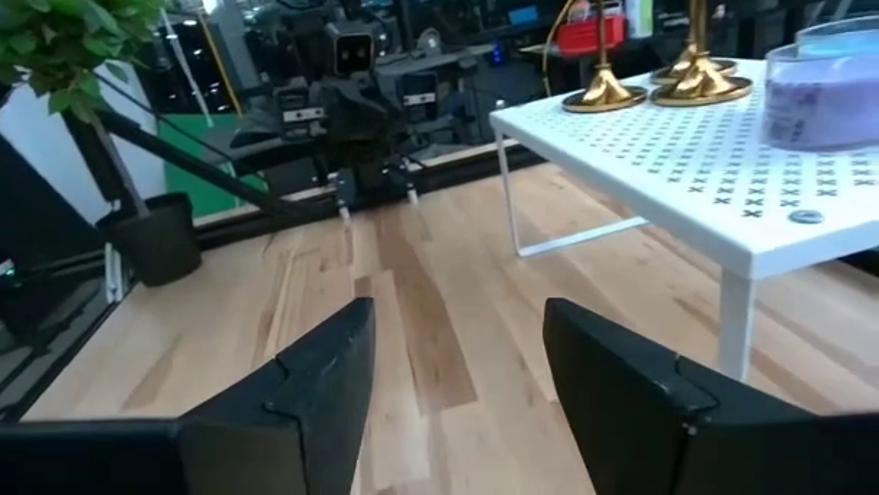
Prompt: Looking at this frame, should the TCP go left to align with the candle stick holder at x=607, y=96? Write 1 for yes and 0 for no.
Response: 0

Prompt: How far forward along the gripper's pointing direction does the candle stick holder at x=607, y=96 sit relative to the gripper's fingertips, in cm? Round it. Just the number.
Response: 30

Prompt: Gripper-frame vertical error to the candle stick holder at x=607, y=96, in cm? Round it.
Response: up 3

